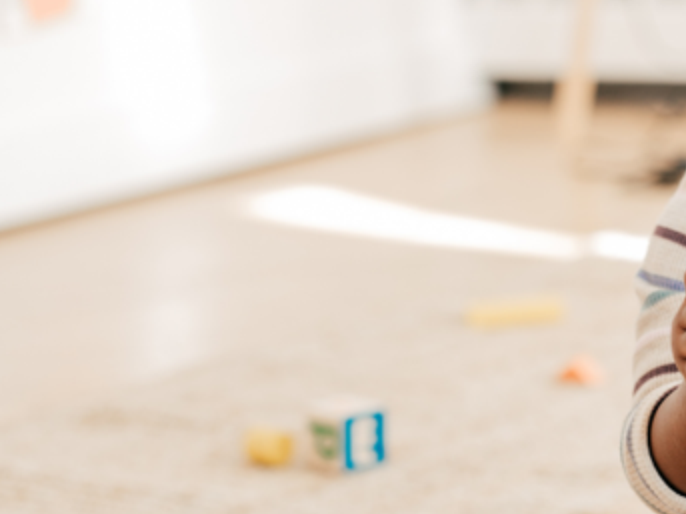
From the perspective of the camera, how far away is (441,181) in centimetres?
257

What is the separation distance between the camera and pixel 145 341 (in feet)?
6.06

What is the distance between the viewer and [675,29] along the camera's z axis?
3.04 metres

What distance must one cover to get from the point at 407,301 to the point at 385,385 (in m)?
0.32

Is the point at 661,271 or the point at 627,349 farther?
the point at 627,349

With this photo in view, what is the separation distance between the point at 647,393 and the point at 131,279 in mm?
1394

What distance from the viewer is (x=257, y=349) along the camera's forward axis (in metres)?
1.76

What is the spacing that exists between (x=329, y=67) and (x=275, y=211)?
21.7 inches

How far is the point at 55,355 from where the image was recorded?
1.83m

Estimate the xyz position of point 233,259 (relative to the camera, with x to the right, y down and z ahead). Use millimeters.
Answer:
(-129, 3, 2199)

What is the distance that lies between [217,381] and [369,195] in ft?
2.99

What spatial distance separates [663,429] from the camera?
0.76 meters

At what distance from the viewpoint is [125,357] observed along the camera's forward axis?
179cm

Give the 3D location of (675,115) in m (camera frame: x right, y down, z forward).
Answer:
(0.53, -0.23, 2.90)

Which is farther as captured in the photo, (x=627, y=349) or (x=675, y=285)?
(x=627, y=349)

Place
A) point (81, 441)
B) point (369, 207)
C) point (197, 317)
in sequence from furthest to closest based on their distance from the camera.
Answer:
point (369, 207) → point (197, 317) → point (81, 441)

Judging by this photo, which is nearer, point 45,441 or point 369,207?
point 45,441

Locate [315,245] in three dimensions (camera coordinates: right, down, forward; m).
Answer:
(-0.03, -0.01, 2.24)

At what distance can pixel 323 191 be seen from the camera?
259cm

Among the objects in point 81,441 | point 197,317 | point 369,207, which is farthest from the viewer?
point 369,207

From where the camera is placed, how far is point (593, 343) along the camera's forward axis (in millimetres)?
1652

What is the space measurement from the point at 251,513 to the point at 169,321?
25.3 inches

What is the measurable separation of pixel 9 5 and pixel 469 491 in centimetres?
137
